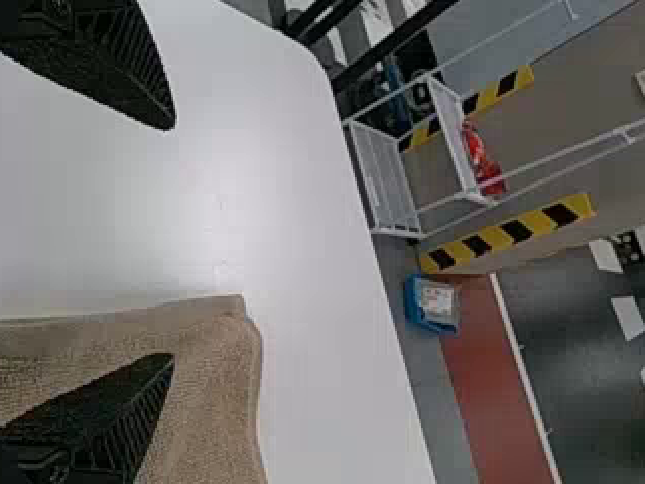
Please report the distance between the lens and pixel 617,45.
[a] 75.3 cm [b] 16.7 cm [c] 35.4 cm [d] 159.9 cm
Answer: [d] 159.9 cm
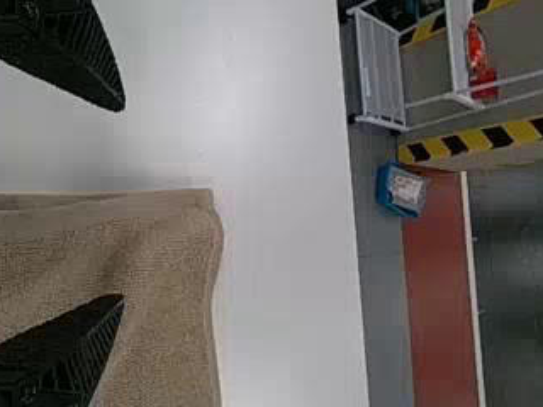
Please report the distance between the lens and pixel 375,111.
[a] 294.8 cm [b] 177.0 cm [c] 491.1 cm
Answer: [b] 177.0 cm
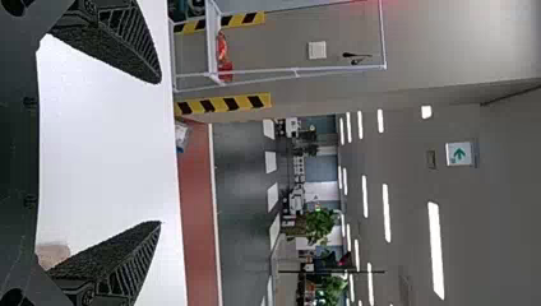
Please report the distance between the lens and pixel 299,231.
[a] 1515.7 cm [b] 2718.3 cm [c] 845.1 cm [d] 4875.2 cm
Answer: [c] 845.1 cm
